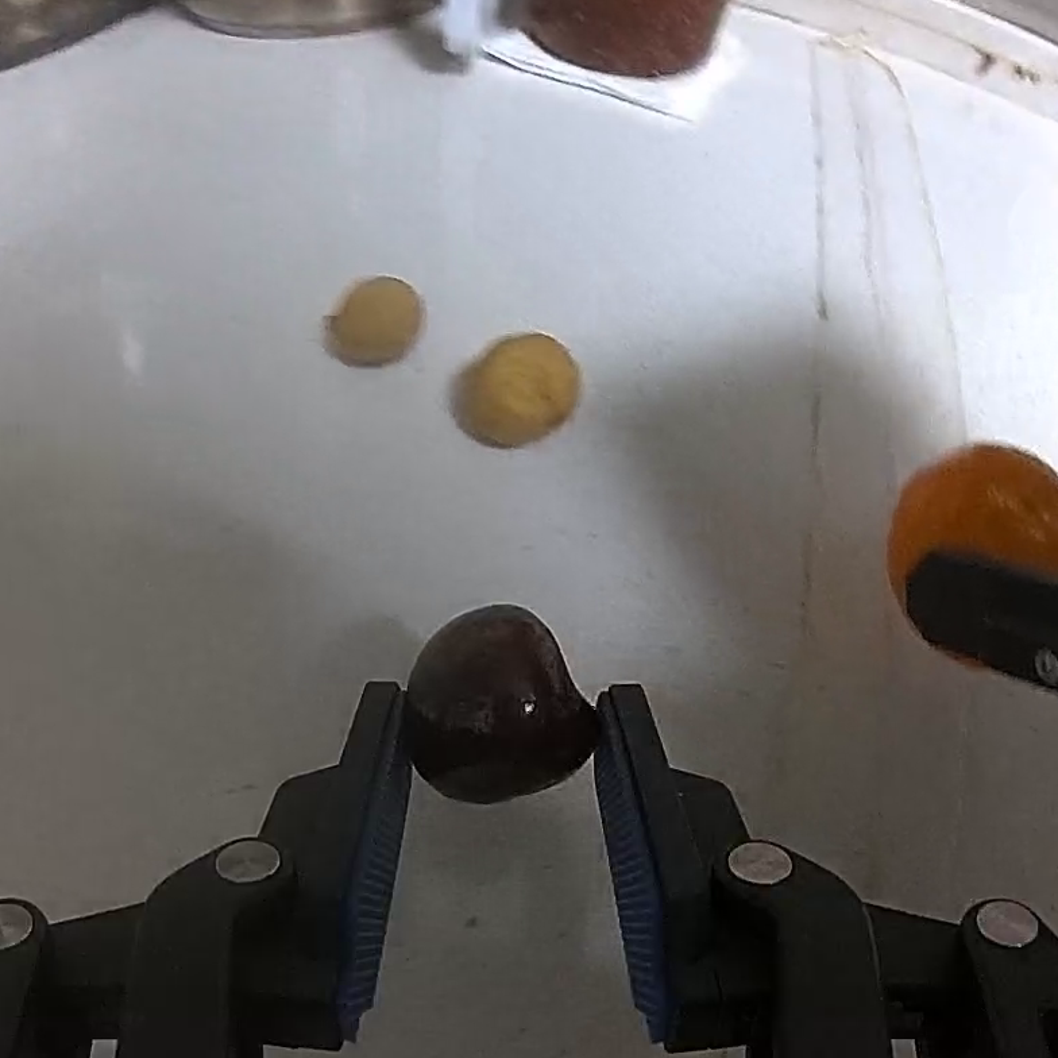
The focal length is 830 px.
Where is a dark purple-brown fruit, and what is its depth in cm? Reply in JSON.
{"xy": [499, 724], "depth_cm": 10.5}
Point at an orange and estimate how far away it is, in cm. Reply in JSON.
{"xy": [987, 498], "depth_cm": 14.0}
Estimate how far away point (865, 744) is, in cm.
16.7
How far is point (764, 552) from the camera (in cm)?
19.4
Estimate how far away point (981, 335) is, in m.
0.250
